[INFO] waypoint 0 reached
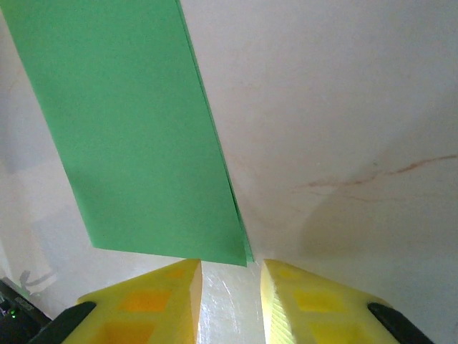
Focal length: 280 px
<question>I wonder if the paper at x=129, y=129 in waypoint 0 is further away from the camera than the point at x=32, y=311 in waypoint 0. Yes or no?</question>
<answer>no</answer>
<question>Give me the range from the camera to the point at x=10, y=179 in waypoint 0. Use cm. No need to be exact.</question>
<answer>Its depth is about 21 centimetres.</answer>
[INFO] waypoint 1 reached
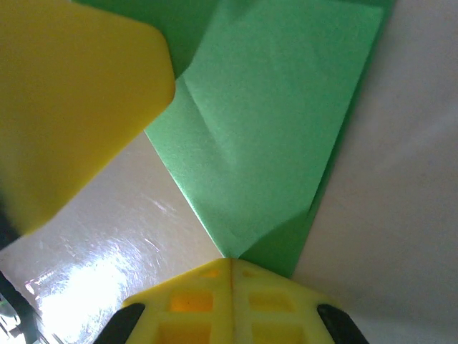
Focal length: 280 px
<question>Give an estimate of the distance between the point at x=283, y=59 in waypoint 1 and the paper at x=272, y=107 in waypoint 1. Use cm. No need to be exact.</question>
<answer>They're about 1 centimetre apart.</answer>
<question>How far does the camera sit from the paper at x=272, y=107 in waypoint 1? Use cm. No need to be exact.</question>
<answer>7 centimetres.</answer>
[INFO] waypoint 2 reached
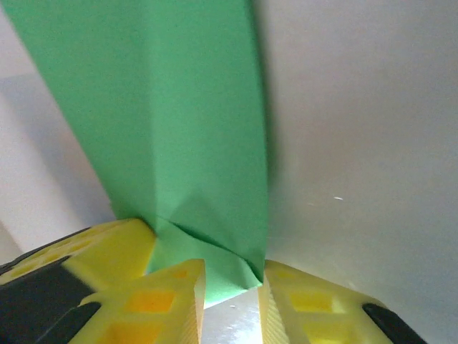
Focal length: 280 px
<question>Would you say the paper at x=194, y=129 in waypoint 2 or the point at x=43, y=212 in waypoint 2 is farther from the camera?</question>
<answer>The point at x=43, y=212 in waypoint 2 is deeper.</answer>
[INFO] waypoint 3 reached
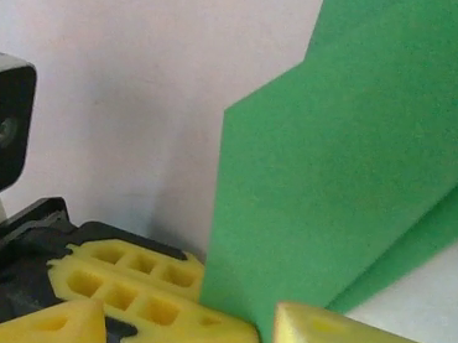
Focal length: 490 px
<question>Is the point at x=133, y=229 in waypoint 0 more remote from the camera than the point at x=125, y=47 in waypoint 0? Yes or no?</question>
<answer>yes</answer>
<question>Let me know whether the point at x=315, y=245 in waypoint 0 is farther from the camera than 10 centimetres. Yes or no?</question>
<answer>no</answer>
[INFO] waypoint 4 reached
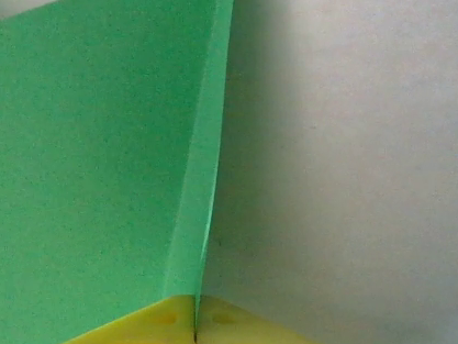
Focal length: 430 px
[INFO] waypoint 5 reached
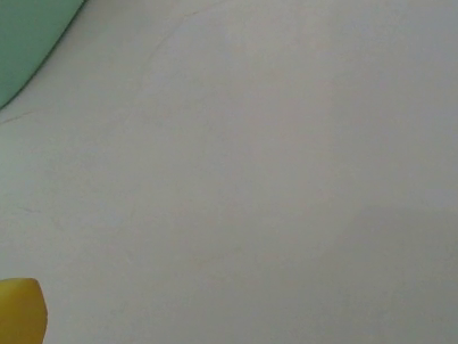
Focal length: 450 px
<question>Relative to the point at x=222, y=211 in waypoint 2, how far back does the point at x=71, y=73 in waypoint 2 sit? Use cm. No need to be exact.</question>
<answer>My estimate is 2 centimetres.</answer>
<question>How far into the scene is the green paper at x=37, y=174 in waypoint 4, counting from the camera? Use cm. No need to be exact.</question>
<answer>Approximately 10 centimetres.</answer>
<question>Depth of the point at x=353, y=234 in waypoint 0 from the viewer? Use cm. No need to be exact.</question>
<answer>Its depth is about 7 centimetres.</answer>
